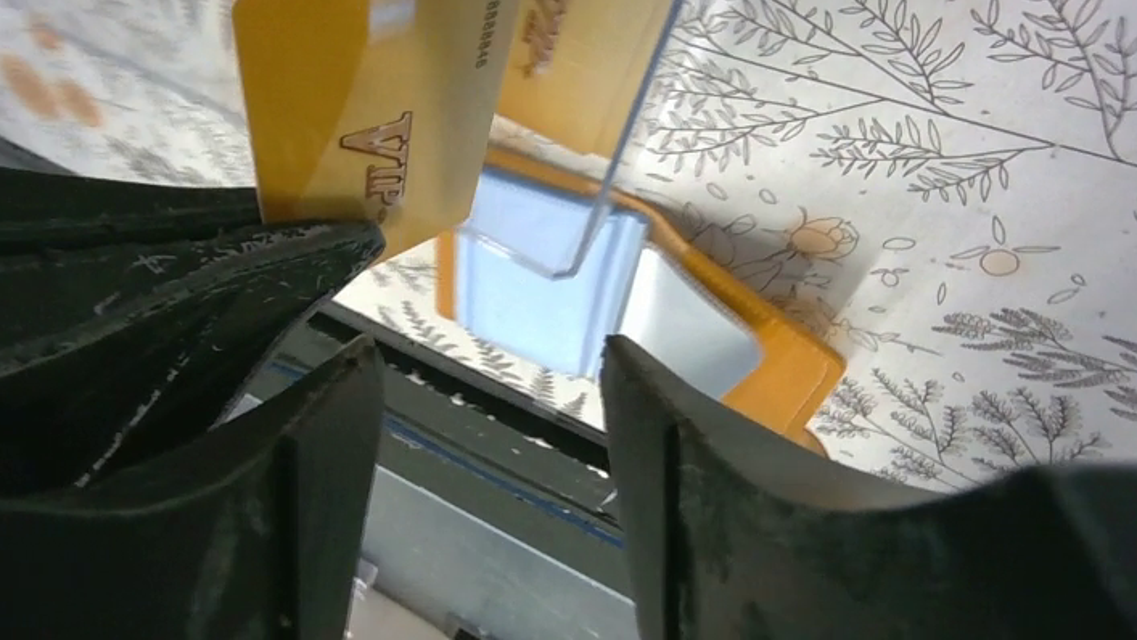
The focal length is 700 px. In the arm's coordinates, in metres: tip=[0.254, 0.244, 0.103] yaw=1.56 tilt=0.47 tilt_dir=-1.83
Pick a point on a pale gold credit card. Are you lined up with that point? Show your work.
Pale gold credit card: pixel (377, 36)
Going straight down, the gripper lands at: (636, 122)
Gap right in the image ≈ -0.023 m
Gap up in the image ≈ 0.065 m
Image right, in the arm's axes = (cos(yaw), sin(yaw)) = (cos(1.56), sin(1.56)) = (0.011, 1.000)
Image up, in the arm's axes = (-sin(yaw), cos(yaw)) = (-1.000, 0.011)
Move = gap right × image right + gap up × image up = -0.023 × (0.011, 1.000) + 0.065 × (-1.000, 0.011) = (-0.065, -0.022) m
New position = tip + move = (0.254, 0.244) + (-0.065, -0.022) = (0.189, 0.222) m
Distance to move = √((-0.065)² + (-0.022)²) = 0.069 m
Lined up (within 0.02 m)? 0.069 ≥ 0.02, so no
